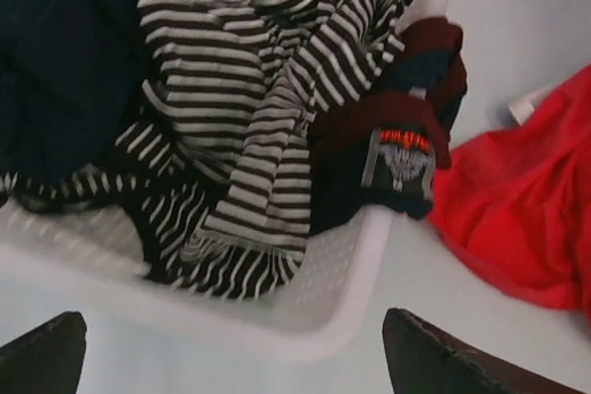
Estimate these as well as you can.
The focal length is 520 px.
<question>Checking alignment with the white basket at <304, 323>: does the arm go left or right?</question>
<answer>Easy: right.</answer>
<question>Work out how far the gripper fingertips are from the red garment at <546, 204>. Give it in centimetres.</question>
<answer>31.7 cm, roughly.</answer>
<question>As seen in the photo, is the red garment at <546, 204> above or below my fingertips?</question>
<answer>In the photo, the red garment at <546, 204> is above the fingertips.</answer>
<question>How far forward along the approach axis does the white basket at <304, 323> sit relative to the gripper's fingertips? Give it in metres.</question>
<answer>0.078 m forward.</answer>
